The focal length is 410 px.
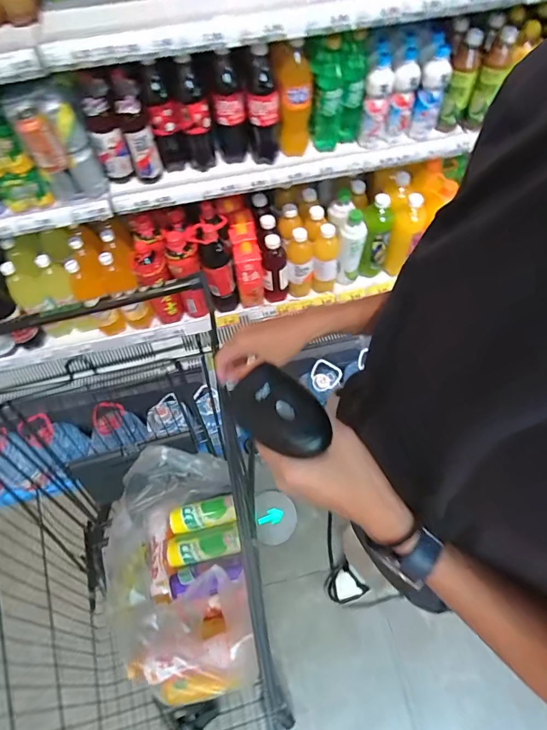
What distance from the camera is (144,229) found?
1.136 meters

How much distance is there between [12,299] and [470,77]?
50.12 inches

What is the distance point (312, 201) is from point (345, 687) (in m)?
1.447

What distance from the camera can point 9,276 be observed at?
109.5 cm

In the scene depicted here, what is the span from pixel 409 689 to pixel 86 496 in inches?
42.08

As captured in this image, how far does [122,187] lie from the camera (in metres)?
1.008

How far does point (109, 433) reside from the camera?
123.7 centimetres

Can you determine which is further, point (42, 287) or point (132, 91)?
point (42, 287)

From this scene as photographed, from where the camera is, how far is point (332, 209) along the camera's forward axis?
1216 millimetres

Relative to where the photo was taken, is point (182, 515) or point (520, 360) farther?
point (182, 515)

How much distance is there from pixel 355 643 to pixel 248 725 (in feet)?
1.796

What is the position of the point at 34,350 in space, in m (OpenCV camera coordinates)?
(-0.741, -0.045, 1.269)

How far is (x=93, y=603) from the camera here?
90.0 centimetres

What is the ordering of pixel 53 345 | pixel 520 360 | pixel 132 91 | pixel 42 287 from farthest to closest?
pixel 53 345, pixel 42 287, pixel 132 91, pixel 520 360

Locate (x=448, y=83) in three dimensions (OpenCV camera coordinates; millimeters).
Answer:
(390, -625, 910)

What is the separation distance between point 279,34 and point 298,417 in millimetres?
776

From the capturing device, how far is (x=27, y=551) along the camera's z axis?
76.2 cm

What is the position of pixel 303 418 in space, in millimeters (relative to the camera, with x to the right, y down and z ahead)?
(25, 45, 343)

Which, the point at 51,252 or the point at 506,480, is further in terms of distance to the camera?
the point at 51,252

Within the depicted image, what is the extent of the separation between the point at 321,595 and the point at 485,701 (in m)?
0.514

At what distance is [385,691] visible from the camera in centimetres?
118.1

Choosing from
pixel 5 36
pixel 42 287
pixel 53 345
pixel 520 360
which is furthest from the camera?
pixel 53 345

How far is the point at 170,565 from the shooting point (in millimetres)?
900
